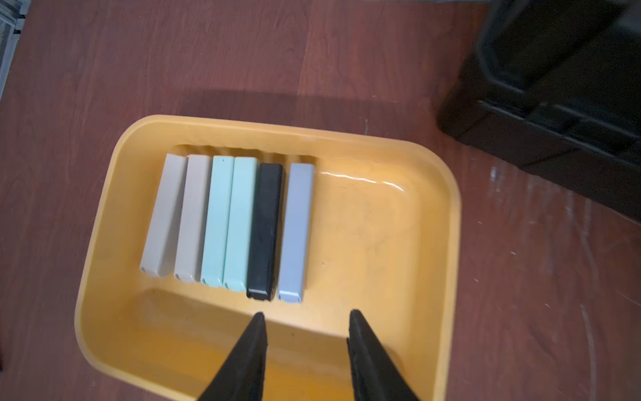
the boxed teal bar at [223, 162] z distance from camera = 26.5 cm
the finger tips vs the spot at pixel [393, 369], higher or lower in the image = higher
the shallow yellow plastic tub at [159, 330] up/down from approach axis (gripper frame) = 17.8 cm down
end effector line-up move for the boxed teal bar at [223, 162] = 10.5 cm left / 0.5 cm up
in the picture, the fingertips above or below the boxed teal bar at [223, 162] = below
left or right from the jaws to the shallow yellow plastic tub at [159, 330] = left
